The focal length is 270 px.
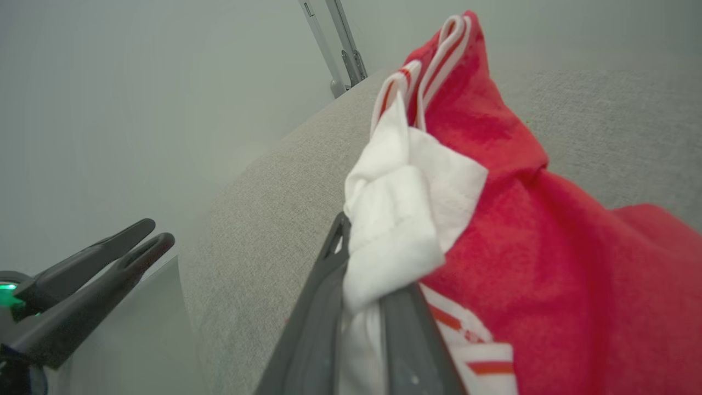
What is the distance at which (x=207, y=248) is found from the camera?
0.297 metres

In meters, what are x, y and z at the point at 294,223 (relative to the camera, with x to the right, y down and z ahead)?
(-0.053, 0.027, 0.257)

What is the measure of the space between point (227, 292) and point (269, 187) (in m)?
0.129

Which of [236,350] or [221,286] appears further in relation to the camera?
[221,286]

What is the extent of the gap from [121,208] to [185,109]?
0.906 ft

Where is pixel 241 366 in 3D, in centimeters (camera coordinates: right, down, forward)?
(-7.6, 12.1, 18.7)

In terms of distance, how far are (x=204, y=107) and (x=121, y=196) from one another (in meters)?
0.279

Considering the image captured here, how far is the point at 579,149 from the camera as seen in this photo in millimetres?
190

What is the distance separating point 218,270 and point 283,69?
2.177 ft

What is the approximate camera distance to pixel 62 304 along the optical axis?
134 millimetres

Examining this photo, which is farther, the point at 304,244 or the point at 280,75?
the point at 280,75

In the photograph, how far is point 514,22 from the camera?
0.569m

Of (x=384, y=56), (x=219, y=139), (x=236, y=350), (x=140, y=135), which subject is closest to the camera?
(x=236, y=350)

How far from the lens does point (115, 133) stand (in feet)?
1.807

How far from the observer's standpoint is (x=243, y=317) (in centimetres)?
21.1

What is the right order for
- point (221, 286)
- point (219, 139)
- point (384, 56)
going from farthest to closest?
point (384, 56) > point (219, 139) > point (221, 286)

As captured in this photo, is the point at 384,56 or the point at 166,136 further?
the point at 384,56

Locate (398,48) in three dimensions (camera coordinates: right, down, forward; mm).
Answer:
(164, -488, 897)

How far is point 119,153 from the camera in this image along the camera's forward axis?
0.569m

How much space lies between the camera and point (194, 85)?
2.093 ft

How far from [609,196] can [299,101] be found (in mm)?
795

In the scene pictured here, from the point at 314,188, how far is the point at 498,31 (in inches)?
24.37

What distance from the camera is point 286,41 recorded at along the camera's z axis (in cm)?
74.3
